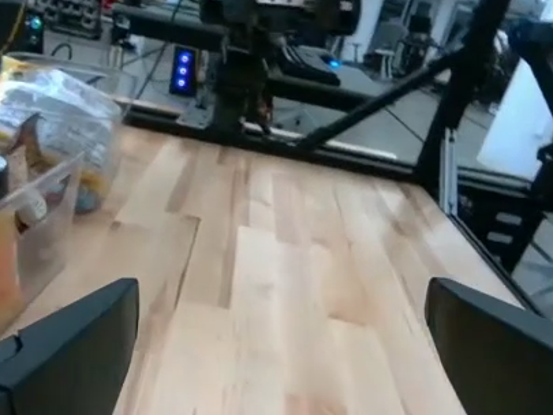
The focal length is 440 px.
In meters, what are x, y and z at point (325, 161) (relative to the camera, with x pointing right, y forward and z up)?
(0.083, 0.775, 0.079)

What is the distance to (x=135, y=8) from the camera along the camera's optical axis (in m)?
1.135

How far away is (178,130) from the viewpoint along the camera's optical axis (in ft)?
2.442

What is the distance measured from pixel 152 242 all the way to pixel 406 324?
254 mm

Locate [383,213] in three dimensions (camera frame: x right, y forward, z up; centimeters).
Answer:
(15.1, 64.5, -0.9)

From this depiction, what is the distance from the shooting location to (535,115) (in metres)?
4.141

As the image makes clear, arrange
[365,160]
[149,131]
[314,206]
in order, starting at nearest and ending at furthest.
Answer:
1. [314,206]
2. [149,131]
3. [365,160]

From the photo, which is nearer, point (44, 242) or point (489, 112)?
point (44, 242)

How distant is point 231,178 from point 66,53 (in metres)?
4.826

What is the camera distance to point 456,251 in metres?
0.580

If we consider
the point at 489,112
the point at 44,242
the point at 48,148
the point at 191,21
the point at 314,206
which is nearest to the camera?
the point at 44,242

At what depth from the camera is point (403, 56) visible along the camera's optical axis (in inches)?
200.12

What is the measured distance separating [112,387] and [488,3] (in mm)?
766

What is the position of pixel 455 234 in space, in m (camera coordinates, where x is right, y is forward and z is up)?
(0.250, 0.637, -0.038)

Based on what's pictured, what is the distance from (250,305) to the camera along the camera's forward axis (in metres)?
0.380

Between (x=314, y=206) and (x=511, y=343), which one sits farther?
(x=314, y=206)

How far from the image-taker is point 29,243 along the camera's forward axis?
30.5 cm

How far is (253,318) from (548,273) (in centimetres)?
240.5

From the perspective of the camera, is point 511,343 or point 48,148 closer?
point 511,343

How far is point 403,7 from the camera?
4896 mm

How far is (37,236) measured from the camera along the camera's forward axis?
31.0cm

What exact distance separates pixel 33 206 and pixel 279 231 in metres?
0.285

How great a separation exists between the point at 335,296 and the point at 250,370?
0.136 m
